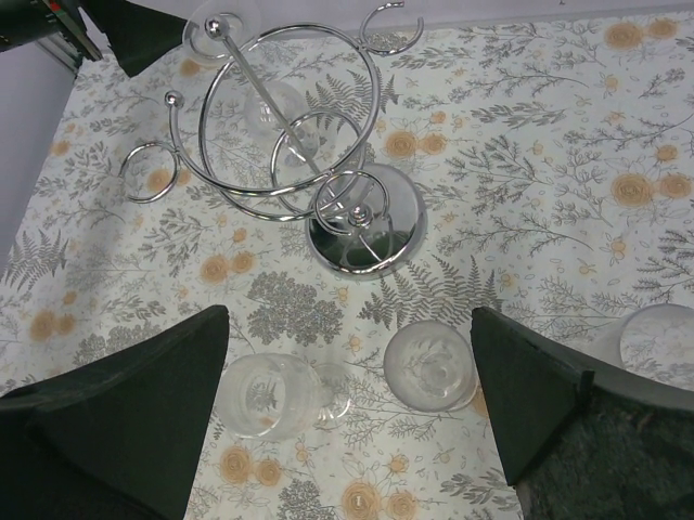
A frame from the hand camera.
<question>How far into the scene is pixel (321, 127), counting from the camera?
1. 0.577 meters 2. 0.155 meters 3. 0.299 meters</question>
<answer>1</answer>
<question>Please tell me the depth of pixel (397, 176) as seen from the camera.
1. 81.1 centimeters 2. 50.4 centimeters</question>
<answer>2</answer>
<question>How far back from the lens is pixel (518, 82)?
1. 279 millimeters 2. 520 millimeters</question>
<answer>2</answer>
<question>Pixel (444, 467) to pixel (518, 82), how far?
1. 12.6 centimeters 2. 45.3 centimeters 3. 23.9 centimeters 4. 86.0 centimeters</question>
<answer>2</answer>
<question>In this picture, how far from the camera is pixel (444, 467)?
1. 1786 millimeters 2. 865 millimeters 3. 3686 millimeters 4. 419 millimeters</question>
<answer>4</answer>
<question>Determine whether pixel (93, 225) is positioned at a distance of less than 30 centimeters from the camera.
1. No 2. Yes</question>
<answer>1</answer>
